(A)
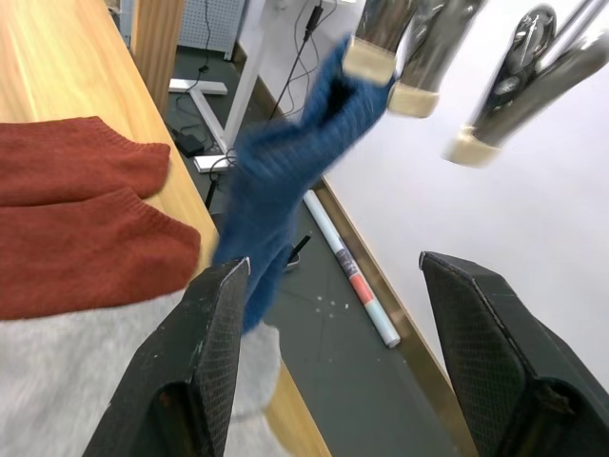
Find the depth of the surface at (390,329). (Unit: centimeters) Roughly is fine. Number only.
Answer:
112
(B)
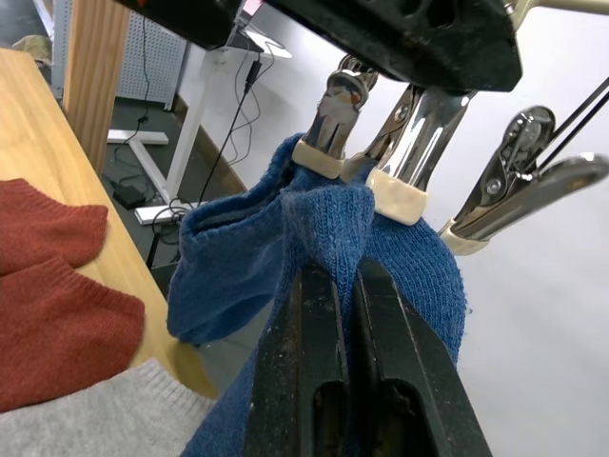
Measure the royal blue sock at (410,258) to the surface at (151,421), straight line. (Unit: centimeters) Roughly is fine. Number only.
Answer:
21
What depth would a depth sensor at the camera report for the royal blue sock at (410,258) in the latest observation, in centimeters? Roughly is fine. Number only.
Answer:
10
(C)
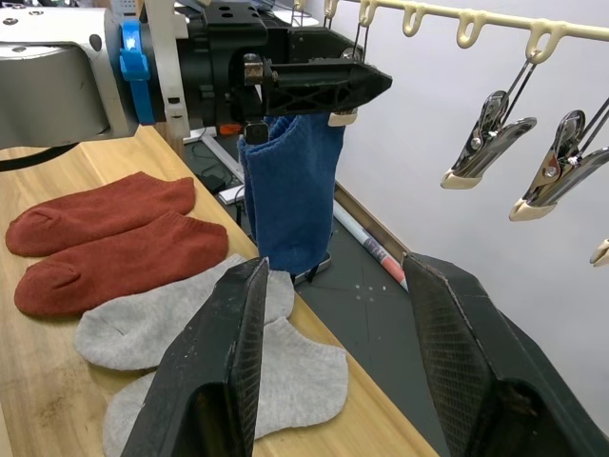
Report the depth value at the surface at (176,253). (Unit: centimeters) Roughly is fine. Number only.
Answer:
41
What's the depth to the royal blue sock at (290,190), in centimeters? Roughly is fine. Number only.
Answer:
36
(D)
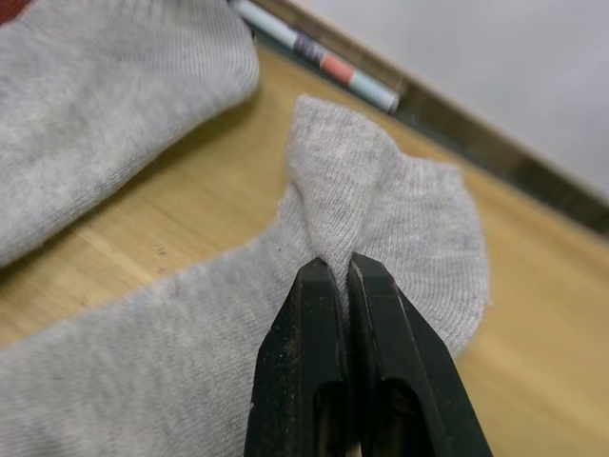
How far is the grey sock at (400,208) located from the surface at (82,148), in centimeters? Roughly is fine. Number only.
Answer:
11
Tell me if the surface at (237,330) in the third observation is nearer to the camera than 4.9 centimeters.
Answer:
No
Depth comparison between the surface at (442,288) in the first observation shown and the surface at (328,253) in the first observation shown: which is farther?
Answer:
surface at (328,253) in the first observation shown
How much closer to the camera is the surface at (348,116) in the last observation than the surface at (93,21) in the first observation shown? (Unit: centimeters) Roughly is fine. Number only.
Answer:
35
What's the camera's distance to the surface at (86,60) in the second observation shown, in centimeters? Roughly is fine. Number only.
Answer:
41
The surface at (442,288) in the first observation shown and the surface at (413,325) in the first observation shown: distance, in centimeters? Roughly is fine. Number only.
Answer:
108
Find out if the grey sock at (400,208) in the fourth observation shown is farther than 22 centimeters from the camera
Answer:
No
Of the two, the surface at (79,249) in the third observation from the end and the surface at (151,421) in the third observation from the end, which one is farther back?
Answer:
surface at (79,249) in the third observation from the end
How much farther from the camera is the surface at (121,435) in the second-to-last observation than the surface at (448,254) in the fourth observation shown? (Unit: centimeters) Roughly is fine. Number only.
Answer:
15
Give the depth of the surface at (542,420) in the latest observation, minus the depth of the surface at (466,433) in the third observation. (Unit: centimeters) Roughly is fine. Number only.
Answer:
6
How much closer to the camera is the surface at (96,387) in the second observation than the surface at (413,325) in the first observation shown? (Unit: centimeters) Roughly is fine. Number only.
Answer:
87
